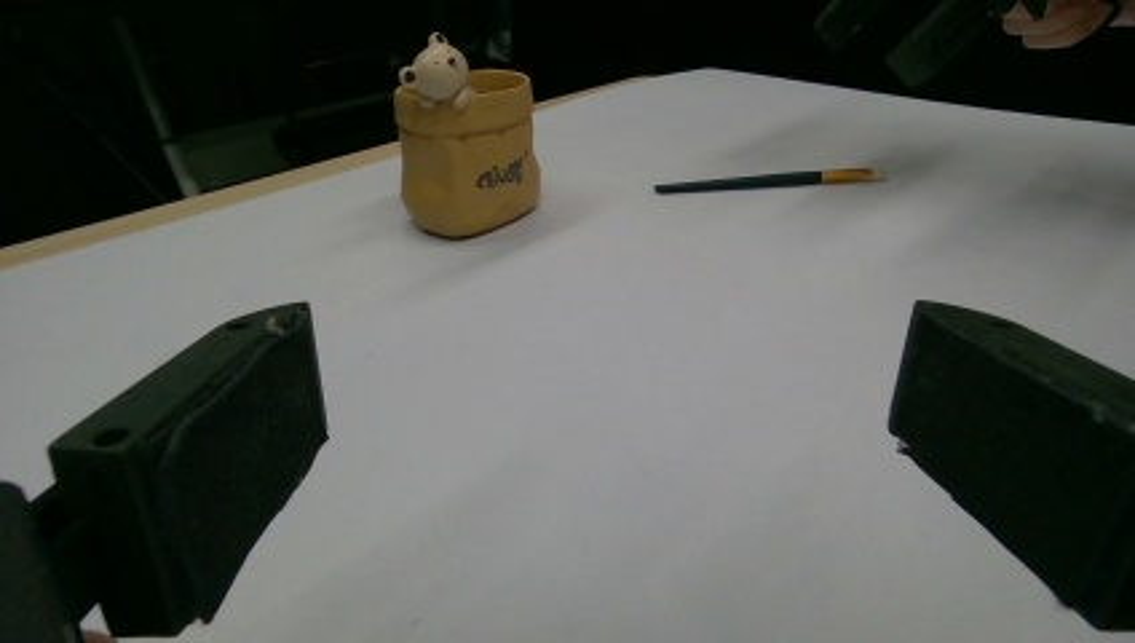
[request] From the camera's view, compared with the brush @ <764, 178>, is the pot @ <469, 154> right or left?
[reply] left
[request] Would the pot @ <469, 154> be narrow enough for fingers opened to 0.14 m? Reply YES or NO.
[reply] YES
